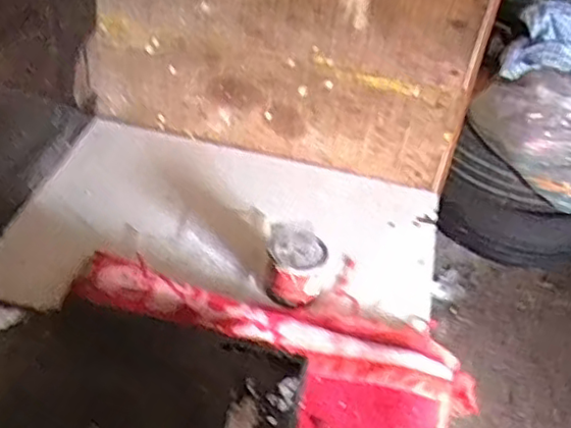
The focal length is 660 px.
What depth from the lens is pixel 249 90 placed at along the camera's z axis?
0.968m

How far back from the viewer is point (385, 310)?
82.9cm

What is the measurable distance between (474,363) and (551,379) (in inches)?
7.48

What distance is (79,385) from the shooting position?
619 millimetres

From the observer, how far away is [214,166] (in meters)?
0.968

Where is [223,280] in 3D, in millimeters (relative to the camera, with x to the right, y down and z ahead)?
(-79, 86, 845)

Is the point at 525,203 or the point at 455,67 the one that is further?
the point at 525,203

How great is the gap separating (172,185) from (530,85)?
37.39 inches

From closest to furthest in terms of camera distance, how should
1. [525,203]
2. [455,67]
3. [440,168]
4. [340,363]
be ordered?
[340,363] → [455,67] → [440,168] → [525,203]

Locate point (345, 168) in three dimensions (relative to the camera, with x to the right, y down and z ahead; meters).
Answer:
(0.091, -0.070, 1.010)

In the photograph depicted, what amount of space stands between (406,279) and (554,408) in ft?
2.913

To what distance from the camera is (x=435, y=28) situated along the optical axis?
84.7 cm

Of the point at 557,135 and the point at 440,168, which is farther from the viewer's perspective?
the point at 557,135

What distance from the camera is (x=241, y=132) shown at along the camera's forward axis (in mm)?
1019

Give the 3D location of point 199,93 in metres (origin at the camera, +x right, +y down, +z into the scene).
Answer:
(-0.130, -0.182, 0.990)

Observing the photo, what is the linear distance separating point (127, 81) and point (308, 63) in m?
0.286

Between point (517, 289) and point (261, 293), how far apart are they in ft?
3.822

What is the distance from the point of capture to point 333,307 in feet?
2.634

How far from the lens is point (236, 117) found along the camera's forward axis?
3.288 ft

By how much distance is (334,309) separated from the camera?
799mm

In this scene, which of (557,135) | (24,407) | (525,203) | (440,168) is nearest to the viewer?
(24,407)

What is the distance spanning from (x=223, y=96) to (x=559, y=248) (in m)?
1.180
